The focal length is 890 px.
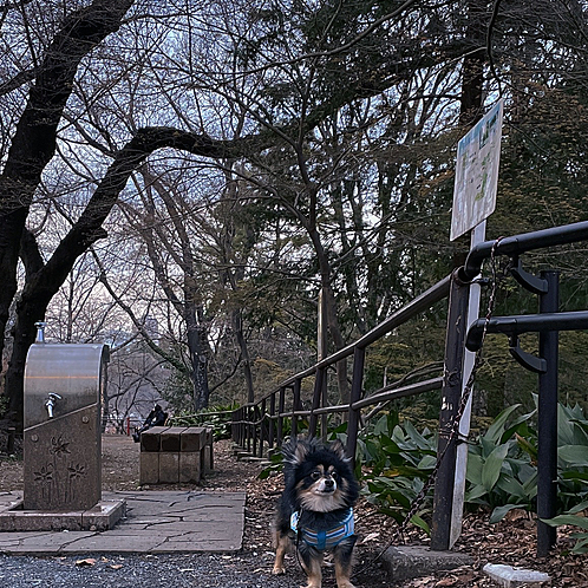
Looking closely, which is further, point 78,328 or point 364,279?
point 78,328

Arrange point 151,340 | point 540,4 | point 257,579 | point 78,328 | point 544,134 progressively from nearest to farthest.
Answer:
point 257,579 → point 540,4 → point 544,134 → point 151,340 → point 78,328

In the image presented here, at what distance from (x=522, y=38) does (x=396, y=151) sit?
1.99 m

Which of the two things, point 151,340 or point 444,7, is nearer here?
point 444,7

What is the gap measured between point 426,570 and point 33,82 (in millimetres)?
11536

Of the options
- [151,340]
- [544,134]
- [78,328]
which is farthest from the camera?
[78,328]

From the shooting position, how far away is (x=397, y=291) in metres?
13.4

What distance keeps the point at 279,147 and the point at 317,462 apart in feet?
28.5

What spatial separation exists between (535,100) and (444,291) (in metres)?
7.22

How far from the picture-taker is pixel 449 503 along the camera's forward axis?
11.8ft

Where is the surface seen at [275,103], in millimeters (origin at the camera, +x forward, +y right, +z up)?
(11546, -238, 2490)

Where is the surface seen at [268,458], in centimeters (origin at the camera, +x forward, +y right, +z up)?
(1087, -31, -200)

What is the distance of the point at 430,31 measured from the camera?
10.4 metres

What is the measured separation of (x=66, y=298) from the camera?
121 ft

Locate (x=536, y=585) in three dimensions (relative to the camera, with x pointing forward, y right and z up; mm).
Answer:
(3049, 829, -994)

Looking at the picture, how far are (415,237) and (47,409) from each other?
7.41 metres

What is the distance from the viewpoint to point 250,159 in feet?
40.3

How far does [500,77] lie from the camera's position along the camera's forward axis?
406 inches

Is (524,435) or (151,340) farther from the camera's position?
(151,340)

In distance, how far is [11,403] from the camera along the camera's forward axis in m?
16.3

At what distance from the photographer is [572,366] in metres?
11.2

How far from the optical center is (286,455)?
4.03 m

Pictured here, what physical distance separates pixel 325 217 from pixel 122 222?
25.0ft
